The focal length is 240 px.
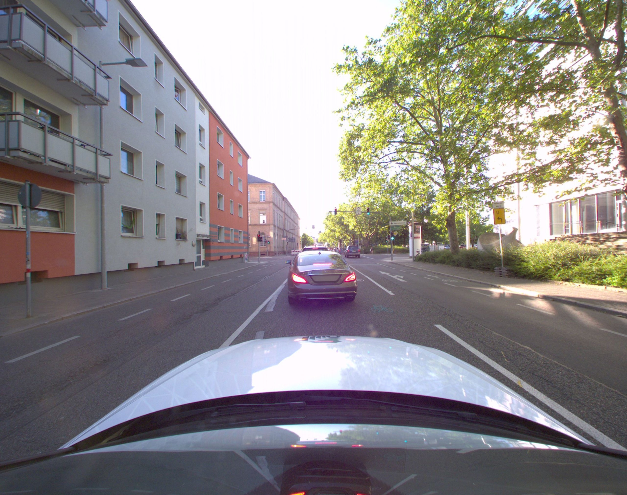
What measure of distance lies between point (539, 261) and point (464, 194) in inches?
347

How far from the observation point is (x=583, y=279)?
7.84 meters

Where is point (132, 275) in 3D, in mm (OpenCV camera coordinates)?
(-8307, 1259, 11078)

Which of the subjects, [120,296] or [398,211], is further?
[398,211]

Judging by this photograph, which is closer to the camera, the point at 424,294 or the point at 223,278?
the point at 424,294

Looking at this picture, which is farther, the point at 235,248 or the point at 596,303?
the point at 235,248

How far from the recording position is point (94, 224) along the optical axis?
914cm

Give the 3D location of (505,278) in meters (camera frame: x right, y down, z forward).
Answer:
(8.45, 1.34, 10.33)

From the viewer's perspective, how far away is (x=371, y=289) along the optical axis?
851cm

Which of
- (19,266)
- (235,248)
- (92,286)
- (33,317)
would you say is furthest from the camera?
(235,248)

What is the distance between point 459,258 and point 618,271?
8.03 meters

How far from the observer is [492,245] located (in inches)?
527

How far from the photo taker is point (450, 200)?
15872mm

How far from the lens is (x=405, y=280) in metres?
10.7

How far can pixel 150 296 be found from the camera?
8.48 meters

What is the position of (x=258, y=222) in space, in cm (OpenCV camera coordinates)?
(-1030, -465, 4493)

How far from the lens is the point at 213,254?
1882cm

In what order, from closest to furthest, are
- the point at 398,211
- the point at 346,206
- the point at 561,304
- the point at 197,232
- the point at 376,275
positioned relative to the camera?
the point at 561,304, the point at 376,275, the point at 197,232, the point at 398,211, the point at 346,206

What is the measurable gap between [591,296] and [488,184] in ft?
45.3

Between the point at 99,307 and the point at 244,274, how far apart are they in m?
8.06

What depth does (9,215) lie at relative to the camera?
7.05 m

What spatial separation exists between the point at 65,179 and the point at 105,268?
328 cm

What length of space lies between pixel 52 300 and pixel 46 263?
1.16 metres
